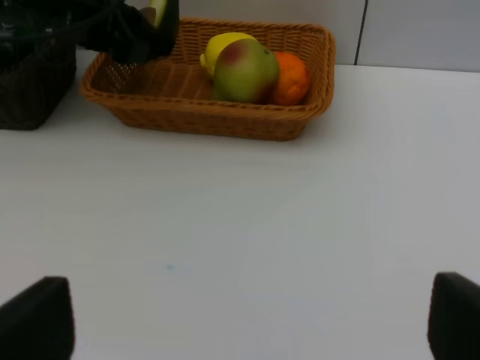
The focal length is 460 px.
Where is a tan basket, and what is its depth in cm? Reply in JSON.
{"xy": [142, 86], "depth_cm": 64.7}
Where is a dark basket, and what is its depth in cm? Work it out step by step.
Position in the image: (34, 85)
Endpoints: (38, 50), (38, 127)
Apparent size = 127 - 50 = 77 px
True size ~ 10.0 cm
Depth = focal length * true size / apparent size = 460 * 10.0 / 77 = 59.7 cm
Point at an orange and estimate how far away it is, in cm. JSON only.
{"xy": [292, 88], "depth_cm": 56.4}
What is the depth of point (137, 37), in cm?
47.7
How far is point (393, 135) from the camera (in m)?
0.578
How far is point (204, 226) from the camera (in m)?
0.484
